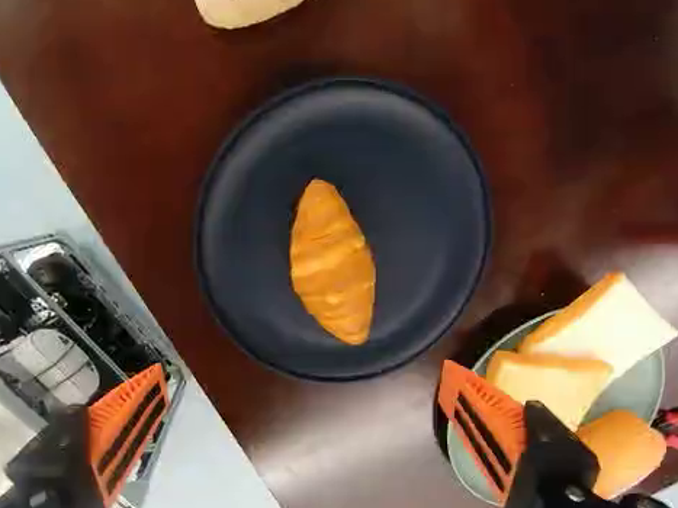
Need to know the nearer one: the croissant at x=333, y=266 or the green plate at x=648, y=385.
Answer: croissant
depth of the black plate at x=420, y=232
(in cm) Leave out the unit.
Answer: 30.9
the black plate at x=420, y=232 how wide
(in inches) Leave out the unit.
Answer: 9.9
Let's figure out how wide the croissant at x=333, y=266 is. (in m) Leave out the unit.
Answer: 0.066
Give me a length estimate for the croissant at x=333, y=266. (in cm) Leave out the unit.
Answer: 12.0
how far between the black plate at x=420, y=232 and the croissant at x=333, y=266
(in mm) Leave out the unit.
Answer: 98
